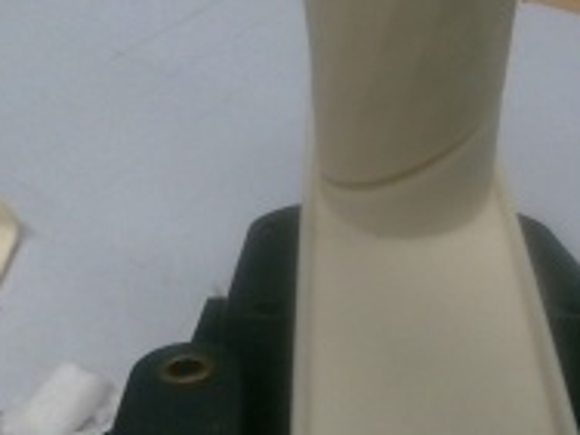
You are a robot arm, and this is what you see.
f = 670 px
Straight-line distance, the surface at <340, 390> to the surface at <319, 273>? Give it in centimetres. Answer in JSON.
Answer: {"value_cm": 1.9}
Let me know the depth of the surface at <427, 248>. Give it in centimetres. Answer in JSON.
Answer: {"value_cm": 9.0}
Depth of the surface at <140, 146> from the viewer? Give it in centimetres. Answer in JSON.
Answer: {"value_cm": 23.9}
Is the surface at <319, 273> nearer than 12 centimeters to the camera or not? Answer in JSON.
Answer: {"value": true}
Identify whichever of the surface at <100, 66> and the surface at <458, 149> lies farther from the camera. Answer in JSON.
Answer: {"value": "surface at <100, 66>"}
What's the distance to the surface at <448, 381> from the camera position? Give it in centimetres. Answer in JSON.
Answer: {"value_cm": 7.4}
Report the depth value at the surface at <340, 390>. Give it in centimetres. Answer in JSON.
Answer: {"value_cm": 7.4}
